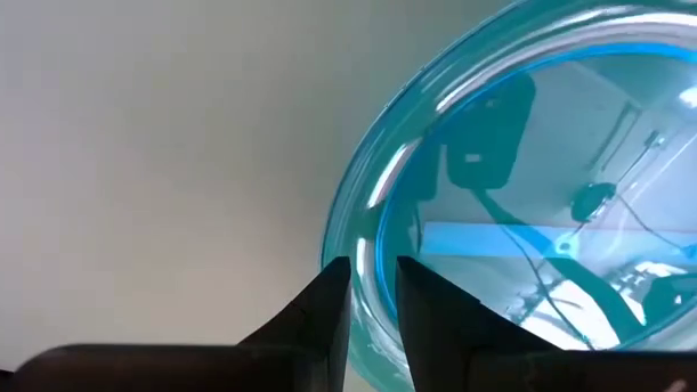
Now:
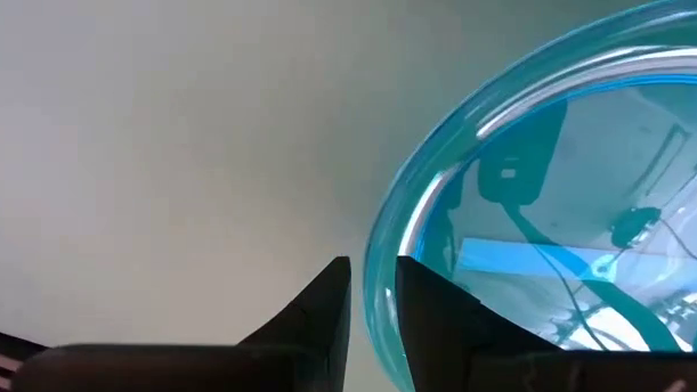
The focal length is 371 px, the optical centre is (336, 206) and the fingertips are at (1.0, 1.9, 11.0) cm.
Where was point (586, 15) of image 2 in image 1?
out of view
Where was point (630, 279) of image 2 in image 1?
[587, 253]
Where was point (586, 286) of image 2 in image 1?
[549, 263]
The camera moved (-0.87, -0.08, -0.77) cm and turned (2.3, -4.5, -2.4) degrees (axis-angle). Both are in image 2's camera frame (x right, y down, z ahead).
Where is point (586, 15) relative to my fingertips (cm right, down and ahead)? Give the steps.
Same point in image 1: out of view, so can't triangulate
Estimated depth ≈ 9.3 cm
Right of the camera ≈ 6.4 cm
Down from the camera ≈ -4.8 cm
From the fingertips = (right, down, depth) - fingertips = (6.4, -4.8, 9.3) - (1.0, 1.9, 11.0) = (5.4, -6.7, -1.7) cm
Is that point where the fingertips would close? no
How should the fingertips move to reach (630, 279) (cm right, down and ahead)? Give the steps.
Same point in image 1: (587, 253)
Lens distortion: small
Corrected for the turn = (587, 253) rotated by (-2.3, 4.5, 2.4) degrees = (631, 283)
Disparity in y = 283 - 279 = 4 px, too small to triangulate
Estimated depth ≈ 12.5 cm
Right of the camera ≈ 10.1 cm
Down from the camera ≈ 2.5 cm
From the fingertips = (right, down, depth) - fingertips = (10.1, 2.5, 12.5) - (1.0, 1.9, 11.0) = (9.1, 0.6, 1.5) cm
Is that point where the fingertips would close? no
